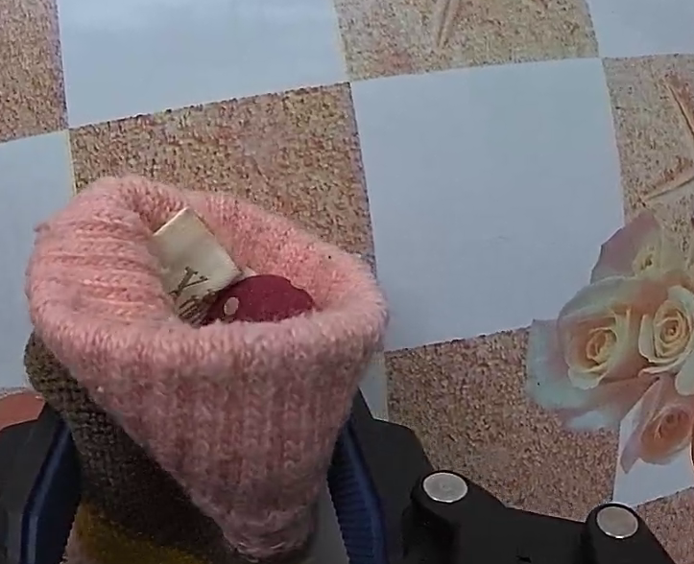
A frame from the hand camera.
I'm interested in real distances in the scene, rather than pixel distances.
How far is the spot at pixel (117, 364) away from the spot at pixel (225, 70)? Round it. Reply in plain English.
Answer:
Close to 8cm.
Quick one: depth of the spot at pixel (225, 70)? Round it. Reply in plain English.
Answer:
Somewhere near 13cm.
For the spot at pixel (278, 528) and the spot at pixel (117, 364), how much farther from the camera is the first? Round it. Reply in plain English.
Answer:
Estimated 2cm.
If I'm looking through this camera, how far away is the spot at pixel (222, 176)? Round it. Reply in plain English.
Answer:
I'd say 13cm.
Depth of the spot at pixel (14, 163) from the viewer? Round it. Reply in plain English.
Answer:
12cm, roughly.
